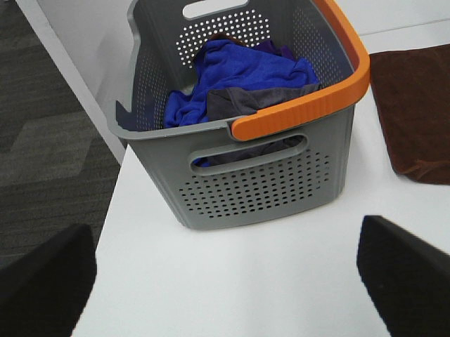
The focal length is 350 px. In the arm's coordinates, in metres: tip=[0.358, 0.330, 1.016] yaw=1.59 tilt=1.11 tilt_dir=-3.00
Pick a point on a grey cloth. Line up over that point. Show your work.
Grey cloth: at (256, 101)
Where the gripper would land: below the picture
Gap right in the picture ≈ 0.003 m
Gap up in the picture ≈ 0.351 m
Picture right, in the arm's axes = (cos(yaw), sin(yaw)) = (cos(1.59), sin(1.59)) = (-0.019, 1.000)
Picture up, in the arm's axes = (-sin(yaw), cos(yaw)) = (-1.000, -0.019)
Move = gap right * picture right + gap up * picture up = 0.003 * (-0.019, 1.000) + 0.351 * (-1.000, -0.019) = (-0.351, -0.004) m
Target = tip + move = (0.358, 0.330) + (-0.351, -0.004) = (0.007, 0.326) m
Length of the move = sqrt((-0.351)^2 + (-0.004)^2) = 0.351 m
Lined up before moving (within 0.02 m)? 0.351 >= 0.02, so no
